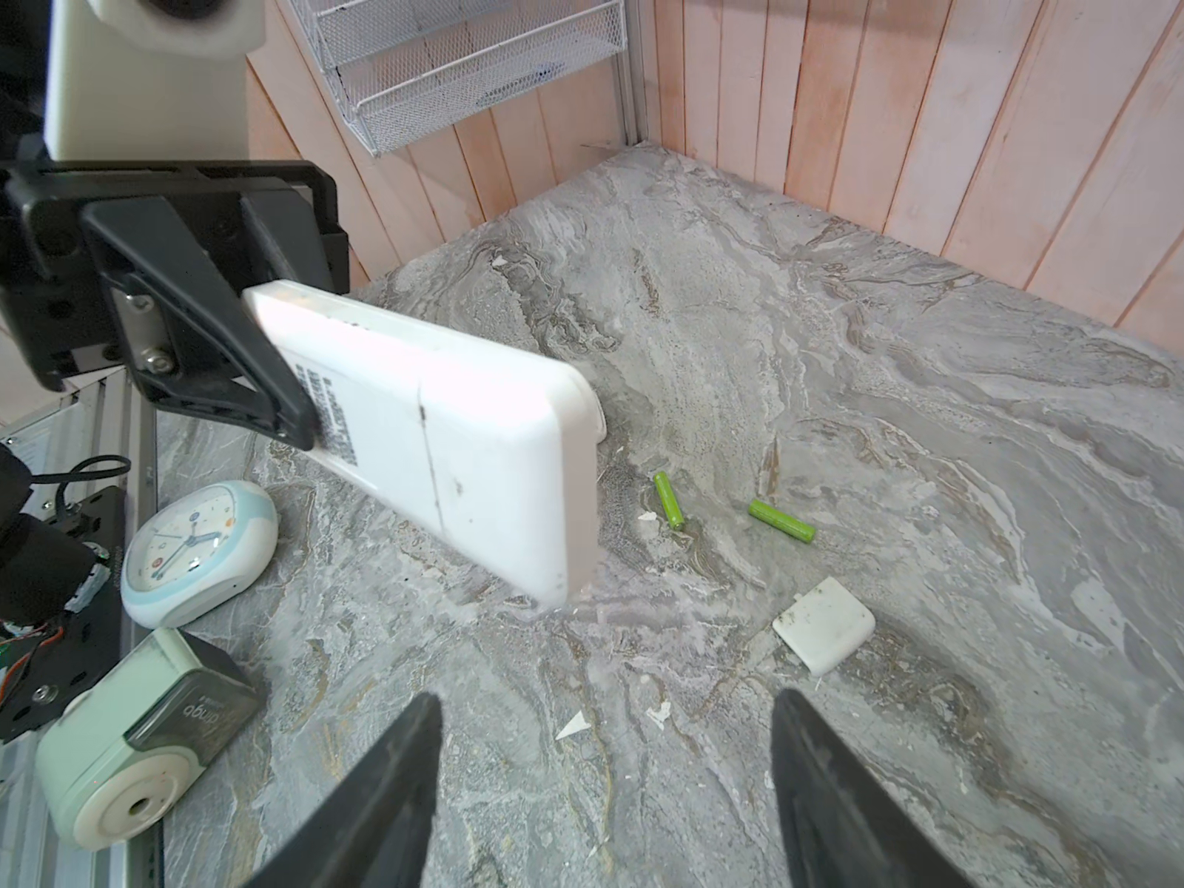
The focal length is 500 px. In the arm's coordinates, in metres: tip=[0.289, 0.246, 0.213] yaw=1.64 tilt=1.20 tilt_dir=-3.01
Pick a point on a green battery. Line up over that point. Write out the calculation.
Green battery: at (670, 497)
Going straight down, the gripper lands at: (667, 832)
Error right in the picture ≈ 0.019 m
Error up in the picture ≈ 0.174 m
Picture right, in the arm's axes = (cos(yaw), sin(yaw)) = (cos(1.64), sin(1.64)) = (-0.069, 0.998)
Picture up, in the arm's axes = (-sin(yaw), cos(yaw)) = (-0.998, -0.069)
Move = error right × picture right + error up × picture up = 0.019 × (-0.069, 0.998) + 0.174 × (-0.998, -0.069) = (-0.175, 0.007) m
Target = tip + move = (0.289, 0.246) + (-0.175, 0.007) = (0.114, 0.253) m
Distance to move = √((-0.175)² + 0.007²) = 0.175 m
Lined up before moving (within 0.02 m)? 0.175 ≥ 0.02, so no
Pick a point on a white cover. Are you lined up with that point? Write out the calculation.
White cover: at (825, 623)
Going straight down, the gripper lands at: (667, 832)
Error right in the picture ≈ 0.098 m
Error up in the picture ≈ 0.085 m
Picture right, in the arm's axes = (cos(yaw), sin(yaw)) = (cos(1.64), sin(1.64)) = (-0.069, 0.998)
Picture up, in the arm's axes = (-sin(yaw), cos(yaw)) = (-0.998, -0.069)
Move = error right × picture right + error up × picture up = 0.098 × (-0.069, 0.998) + 0.085 × (-0.998, -0.069) = (-0.092, 0.092) m
Target = tip + move = (0.289, 0.246) + (-0.092, 0.092) = (0.197, 0.338) m
Distance to move = √((-0.092)² + 0.092²) = 0.130 m
Lined up (within 0.02 m)? 0.130 ≥ 0.02, so no
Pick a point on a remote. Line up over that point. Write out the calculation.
Remote: at (451, 431)
Going straight down, the gripper lands at: (667, 832)
Error right in the picture ≈ -0.027 m
Error up in the picture ≈ 0.047 m
Picture right, in the arm's axes = (cos(yaw), sin(yaw)) = (cos(1.64), sin(1.64)) = (-0.069, 0.998)
Picture up, in the arm's axes = (-sin(yaw), cos(yaw)) = (-0.998, -0.069)
Move = error right × picture right + error up × picture up = -0.027 × (-0.069, 0.998) + 0.047 × (-0.998, -0.069) = (-0.045, -0.030) m
Target = tip + move = (0.289, 0.246) + (-0.045, -0.030) = (0.244, 0.216) m
Distance to move = √((-0.045)² + (-0.030)²) = 0.054 m
Lined up before moving (within 0.02 m)? 0.054 ≥ 0.02, so no
